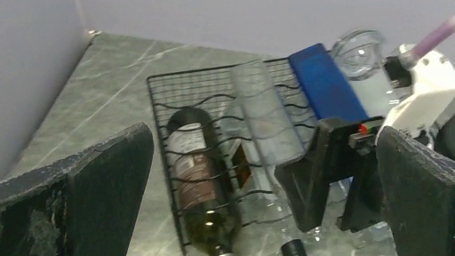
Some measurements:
> Determine whether the bottle seen at x=209, y=206 is within 200 millimeters of the end-effector fingertips.
Nope
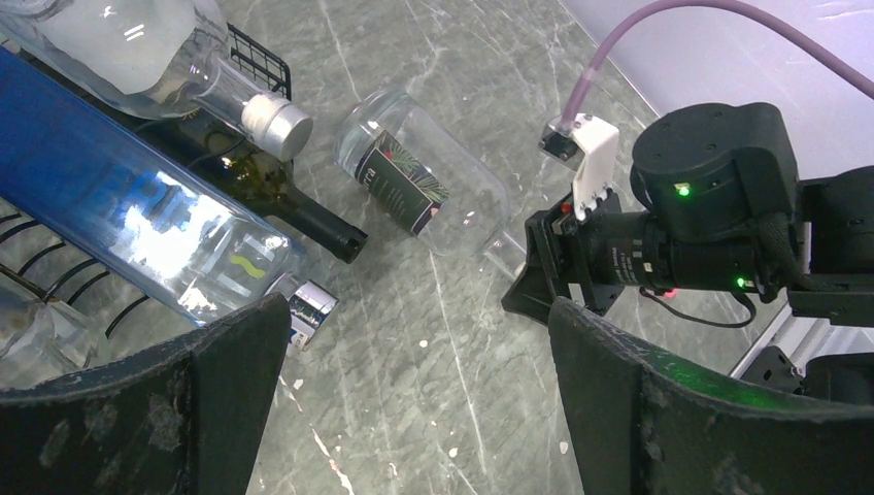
> Determine whether the blue bottle seen at x=204, y=257 is within 60 millimeters of the end-effector fingertips.
Nope
